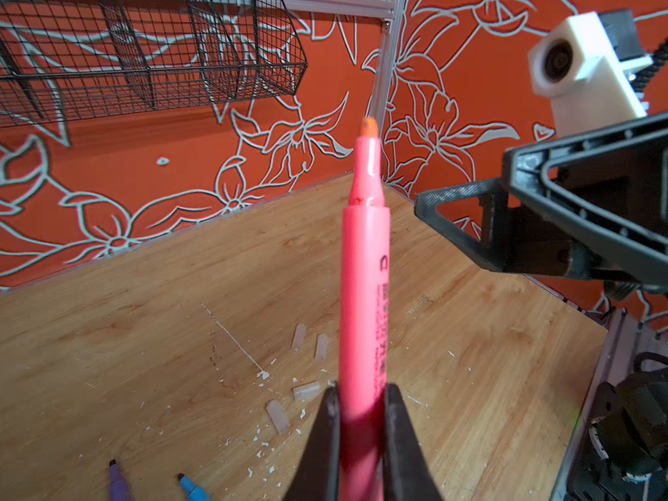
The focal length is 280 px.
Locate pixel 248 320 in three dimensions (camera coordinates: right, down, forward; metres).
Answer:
(-0.139, 0.108, 0.484)

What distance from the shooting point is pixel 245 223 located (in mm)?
661

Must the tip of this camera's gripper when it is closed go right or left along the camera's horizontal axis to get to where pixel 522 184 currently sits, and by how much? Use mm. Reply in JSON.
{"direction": "right", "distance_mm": 66}

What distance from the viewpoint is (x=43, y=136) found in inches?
17.69

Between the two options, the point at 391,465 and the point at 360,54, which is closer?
the point at 391,465

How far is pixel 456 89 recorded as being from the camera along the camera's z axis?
0.65 meters

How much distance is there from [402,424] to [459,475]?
0.38m

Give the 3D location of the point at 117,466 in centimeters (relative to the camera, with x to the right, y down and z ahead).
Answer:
(-23.9, 22.4, 34.2)

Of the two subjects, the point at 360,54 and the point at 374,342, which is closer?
the point at 374,342

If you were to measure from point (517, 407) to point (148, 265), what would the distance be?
66.5 centimetres

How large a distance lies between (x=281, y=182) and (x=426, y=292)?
1.518 feet

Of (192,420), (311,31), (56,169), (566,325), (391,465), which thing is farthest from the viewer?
(311,31)

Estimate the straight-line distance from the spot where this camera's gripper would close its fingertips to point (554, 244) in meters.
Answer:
0.15

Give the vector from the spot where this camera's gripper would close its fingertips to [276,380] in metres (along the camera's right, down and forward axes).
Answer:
(-0.088, 0.126, 0.322)

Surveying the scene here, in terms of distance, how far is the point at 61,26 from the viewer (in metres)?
0.39

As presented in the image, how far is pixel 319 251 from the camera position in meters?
0.61

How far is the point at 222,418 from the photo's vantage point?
1.256 ft

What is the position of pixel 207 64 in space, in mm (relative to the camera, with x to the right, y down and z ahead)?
(-226, -313, 515)

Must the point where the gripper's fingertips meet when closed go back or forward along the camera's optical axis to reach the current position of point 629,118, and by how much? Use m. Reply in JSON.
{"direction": "forward", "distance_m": 0.042}

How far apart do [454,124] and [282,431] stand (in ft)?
2.32

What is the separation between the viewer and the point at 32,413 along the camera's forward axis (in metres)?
0.38

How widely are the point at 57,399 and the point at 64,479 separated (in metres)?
0.10

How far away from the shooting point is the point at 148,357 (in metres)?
0.43

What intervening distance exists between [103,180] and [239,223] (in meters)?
0.24

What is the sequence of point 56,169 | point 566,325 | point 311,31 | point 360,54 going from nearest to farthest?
point 56,169 < point 566,325 < point 311,31 < point 360,54

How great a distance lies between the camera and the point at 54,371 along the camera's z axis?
1.359 ft

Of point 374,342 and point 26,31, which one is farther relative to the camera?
point 26,31
